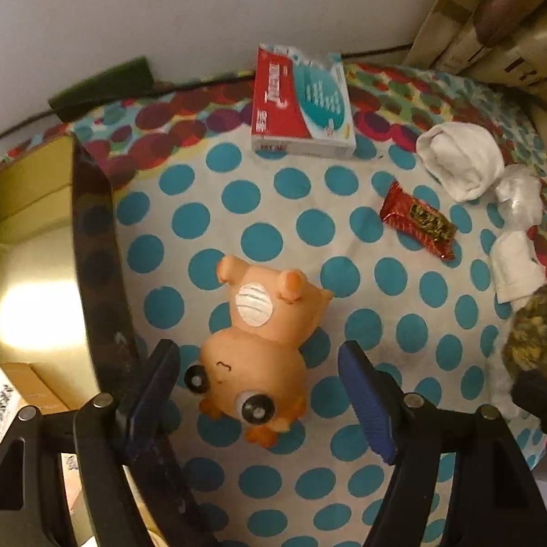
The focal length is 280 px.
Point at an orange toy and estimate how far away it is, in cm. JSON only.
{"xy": [258, 354], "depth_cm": 10.5}
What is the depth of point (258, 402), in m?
0.098
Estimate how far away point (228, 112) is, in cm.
19.0
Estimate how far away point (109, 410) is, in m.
0.067
